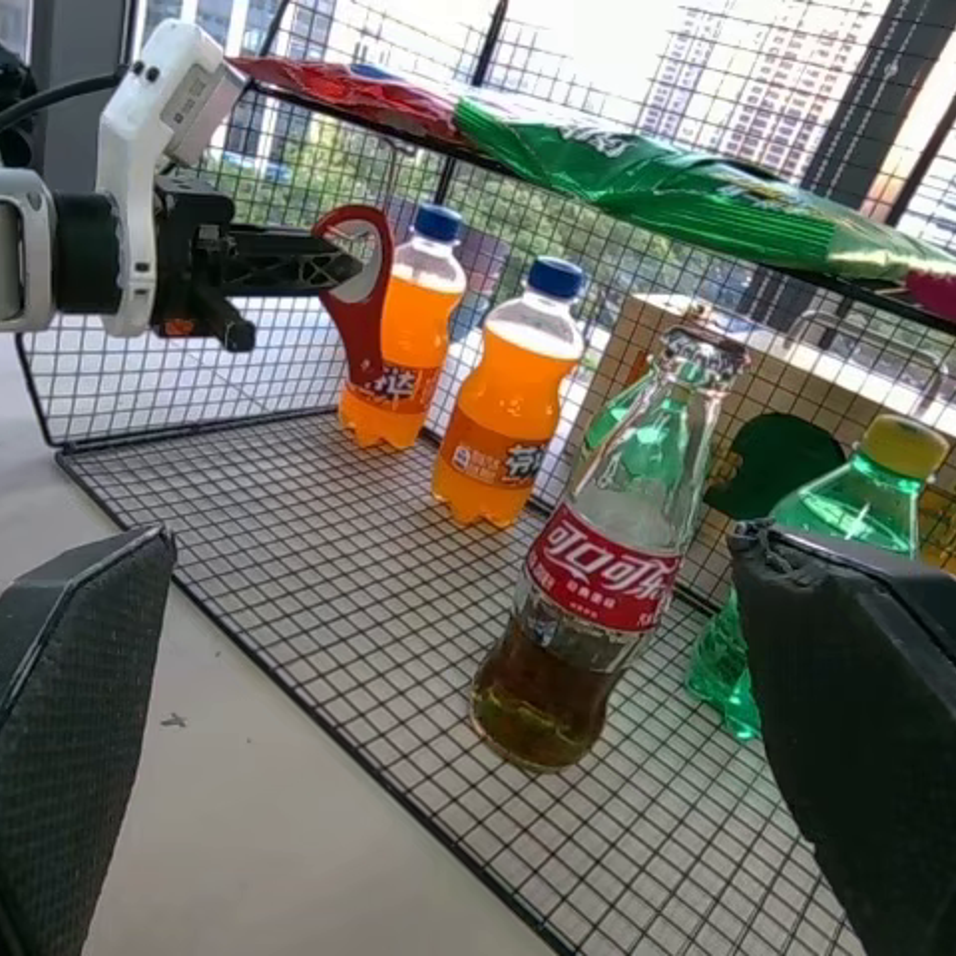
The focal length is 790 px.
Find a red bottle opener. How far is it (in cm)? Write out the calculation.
Pixel: (353, 303)
Endpoints: (321, 298), (385, 292)
Span in the image = sqrt((385 - 321)^2 + (298 - 292)^2) = 64 px
Physical span: about 3.2 cm
Distance = focal length * physical span / span in the image = 790 * 3.2 / 64 = 39.5 cm
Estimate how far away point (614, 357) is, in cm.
55.8
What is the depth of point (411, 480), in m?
0.50
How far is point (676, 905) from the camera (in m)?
0.27
